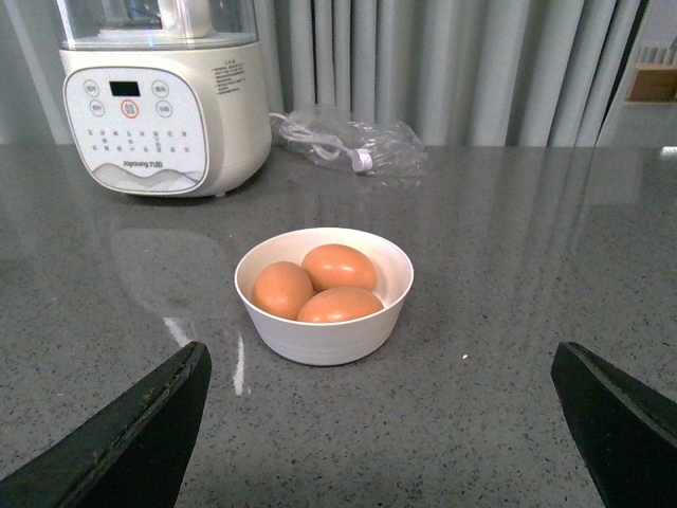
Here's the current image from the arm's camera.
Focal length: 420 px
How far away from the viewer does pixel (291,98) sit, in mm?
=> ~679 millimeters
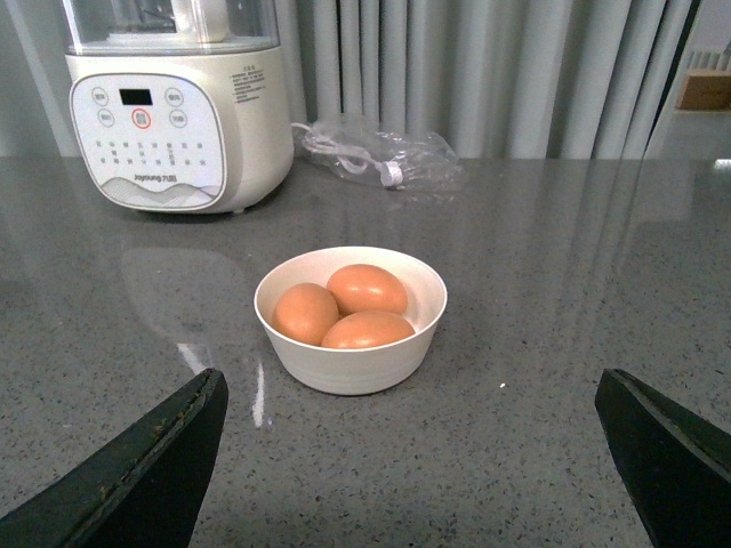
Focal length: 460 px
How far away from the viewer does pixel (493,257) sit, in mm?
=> ~415 millimeters
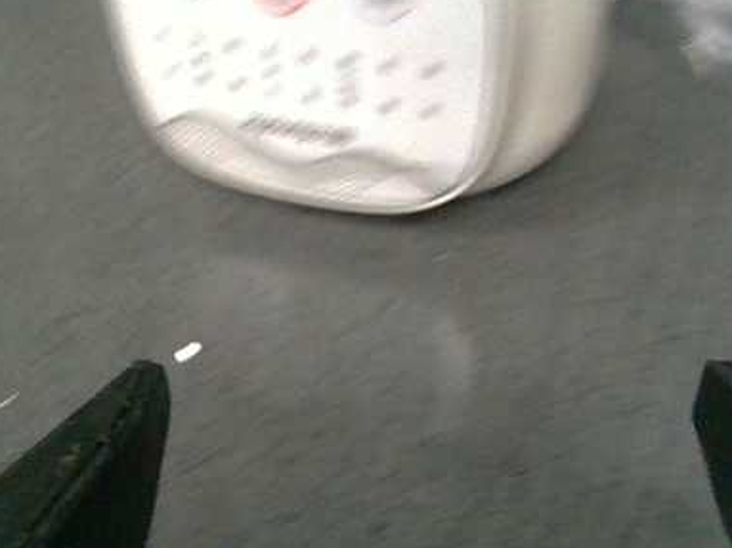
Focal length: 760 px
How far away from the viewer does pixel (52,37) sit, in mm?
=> ~452 millimeters
